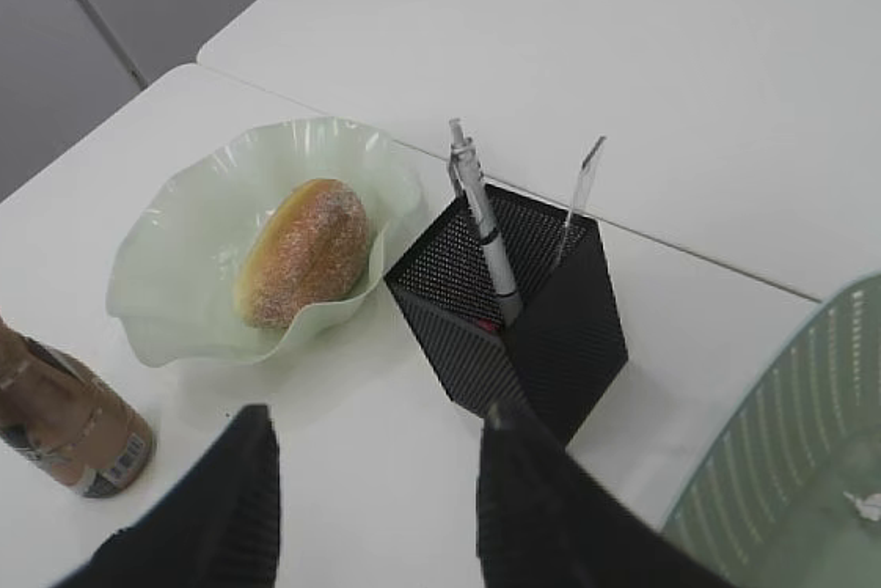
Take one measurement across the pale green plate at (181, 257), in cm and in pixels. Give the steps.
Actual size: about 20.7 cm
Opposite edges: (126, 329), (400, 163)
Apparent size = sqrt((400 - 126)^2 + (329 - 163)^2) = 320 px
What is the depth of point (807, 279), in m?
0.402
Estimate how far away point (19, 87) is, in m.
1.273
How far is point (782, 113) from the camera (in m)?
0.481
